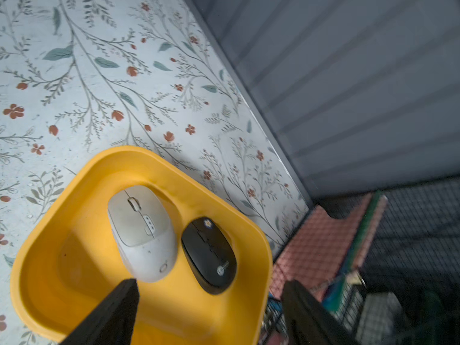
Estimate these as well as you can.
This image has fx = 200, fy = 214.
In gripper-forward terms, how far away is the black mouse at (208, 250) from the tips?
The black mouse at (208, 250): 131 mm.

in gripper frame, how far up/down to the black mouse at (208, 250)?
It's 111 mm down.

